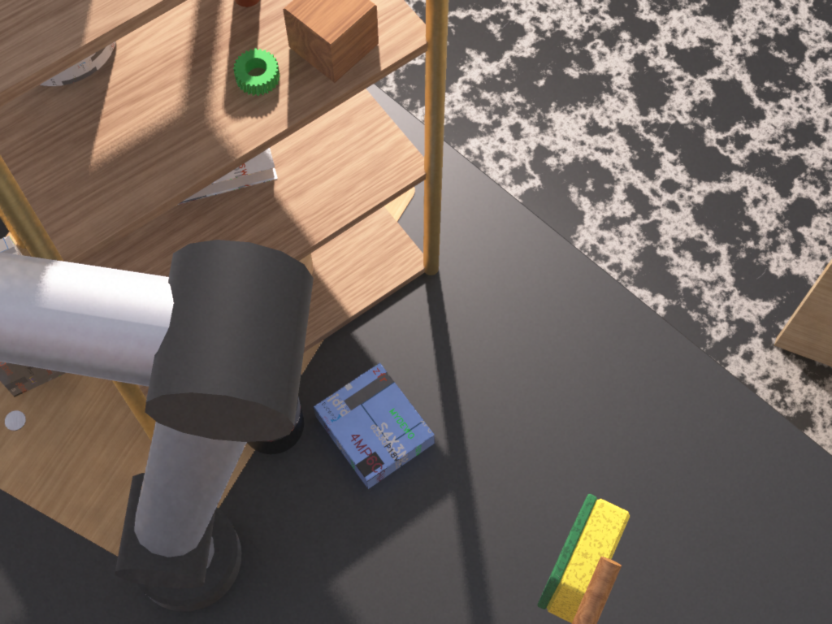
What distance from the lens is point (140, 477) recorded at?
1032 mm

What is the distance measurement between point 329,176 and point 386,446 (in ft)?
0.848

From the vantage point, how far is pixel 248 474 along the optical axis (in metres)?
1.174

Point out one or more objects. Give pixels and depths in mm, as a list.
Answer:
- cube [331,32]: 847 mm
- box [374,425]: 1163 mm

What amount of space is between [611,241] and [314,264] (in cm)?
103.8

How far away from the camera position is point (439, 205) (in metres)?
1.126

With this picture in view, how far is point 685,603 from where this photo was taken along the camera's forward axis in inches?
44.34

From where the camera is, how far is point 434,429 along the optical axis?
1.191m

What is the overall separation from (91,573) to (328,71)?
1.761 ft

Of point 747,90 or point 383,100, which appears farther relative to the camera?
point 747,90

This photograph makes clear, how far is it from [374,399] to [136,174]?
39.4cm

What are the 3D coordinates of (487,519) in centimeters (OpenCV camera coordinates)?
(6.6, 19.2, 115.7)

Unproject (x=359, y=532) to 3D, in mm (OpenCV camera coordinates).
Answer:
(-52, 203, 1152)

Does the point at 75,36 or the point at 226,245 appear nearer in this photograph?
the point at 226,245

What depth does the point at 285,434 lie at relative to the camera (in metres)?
0.631

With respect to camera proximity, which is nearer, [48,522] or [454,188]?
[48,522]

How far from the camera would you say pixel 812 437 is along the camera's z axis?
6.697ft

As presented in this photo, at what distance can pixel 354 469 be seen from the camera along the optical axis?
3.840 ft
